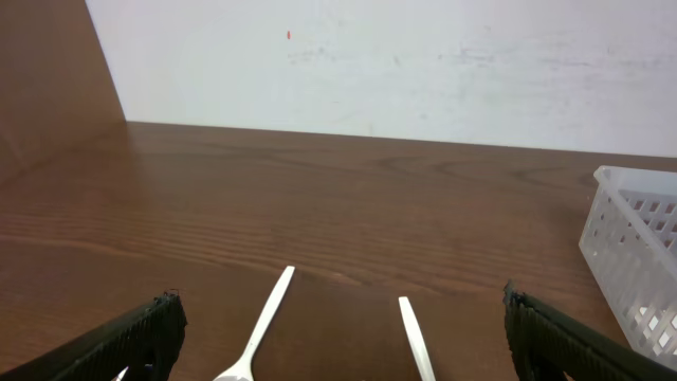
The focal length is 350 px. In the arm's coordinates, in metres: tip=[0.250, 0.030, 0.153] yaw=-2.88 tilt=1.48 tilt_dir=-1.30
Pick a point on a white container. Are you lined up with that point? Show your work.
White container: at (628, 247)
Going straight down, the gripper lands: below the image
Error right in the image ≈ 0.232 m
Error up in the image ≈ 0.147 m
Image right, in the arm's axes = (cos(yaw), sin(yaw)) = (cos(-2.88), sin(-2.88)) = (-0.966, -0.259)
Image up, in the arm's axes = (-sin(yaw), cos(yaw)) = (0.259, -0.966)
Move = error right × image right + error up × image up = 0.232 × (-0.966, -0.259) + 0.147 × (0.259, -0.966) = (-0.186, -0.202) m
Target = tip + move = (0.250, 0.030) + (-0.186, -0.202) = (0.064, -0.172) m
Distance to move = √((-0.186)² + (-0.202)²) = 0.275 m
Lined up (within 0.02 m)? 0.275 ≥ 0.02, so no
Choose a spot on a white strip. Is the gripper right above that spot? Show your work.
White strip: at (417, 343)
Going straight down, the gripper lands: below the image
Error right in the image ≈ 0.063 m
Error up in the image ≈ 0.104 m
Image right, in the arm's axes = (cos(yaw), sin(yaw)) = (cos(-2.88), sin(-2.88)) = (-0.966, -0.259)
Image up, in the arm's axes = (-sin(yaw), cos(yaw)) = (0.259, -0.966)
Move = error right × image right + error up × image up = 0.063 × (-0.966, -0.259) + 0.104 × (0.259, -0.966) = (-0.034, -0.117) m
Target = tip + move = (0.250, 0.030) + (-0.034, -0.117) = (0.216, -0.087) m
Distance to move = √((-0.034)² + (-0.117)²) = 0.122 m
Lined up (within 0.02 m)? 0.122 ≥ 0.02, so no
